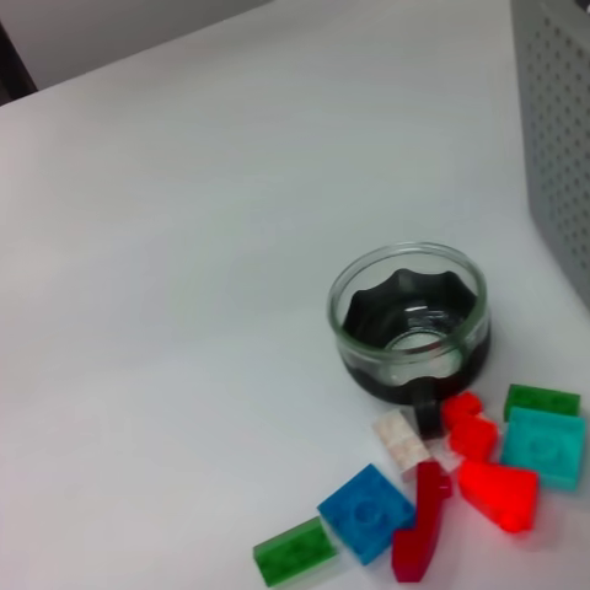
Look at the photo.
Operator: Estimate the blue block at pixel column 364, row 513's real width, not how big it looks in the image.
Robot: 32 millimeters
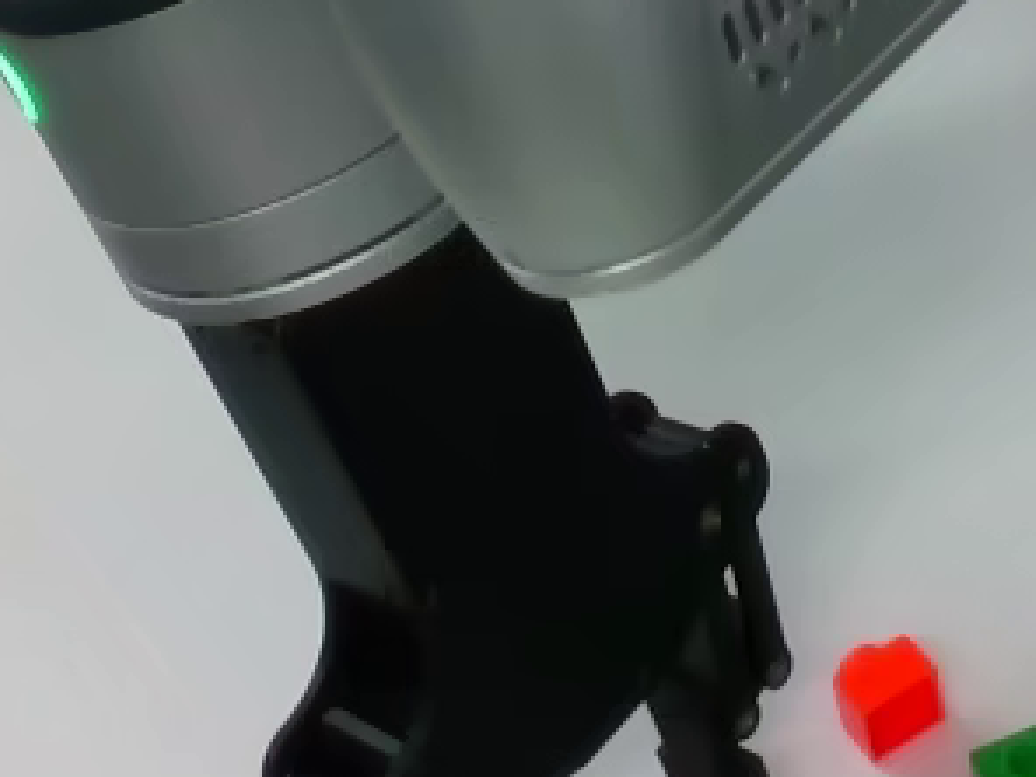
Operator: Estimate the red block's real width, not how big it looks in the image.
Robot: 17 millimeters
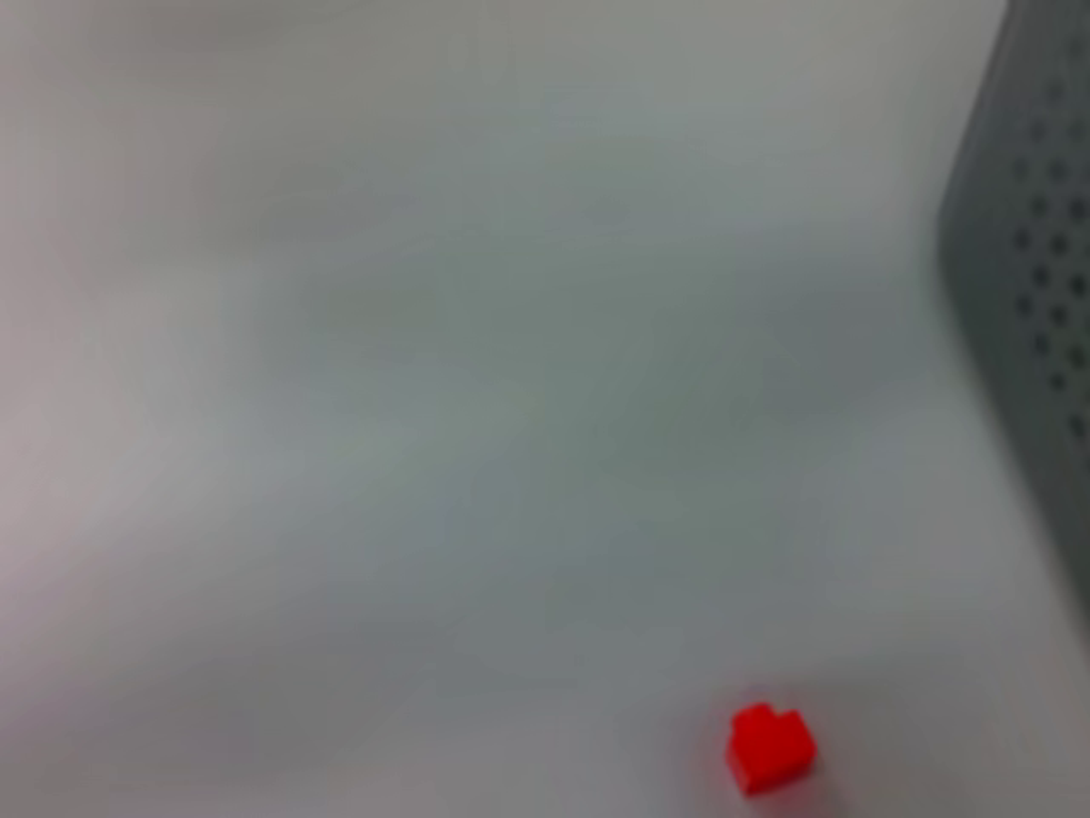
Operator: Estimate the small red block's real width, not how big it looks in the image.
Robot: 18 millimeters
